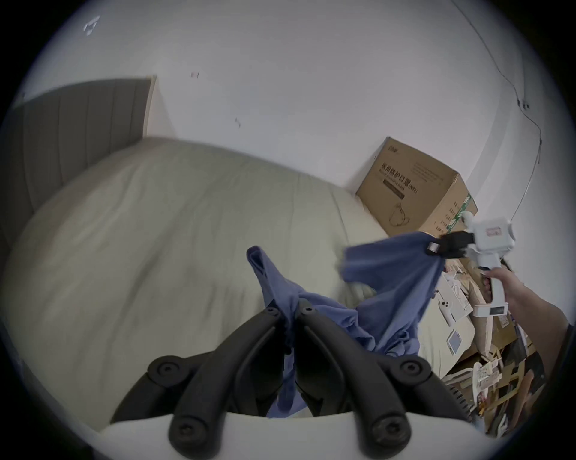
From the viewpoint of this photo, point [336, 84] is 28 in away.
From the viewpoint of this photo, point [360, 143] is 38 in away.
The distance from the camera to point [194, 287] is 10 in.
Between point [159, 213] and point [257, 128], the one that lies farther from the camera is point [257, 128].
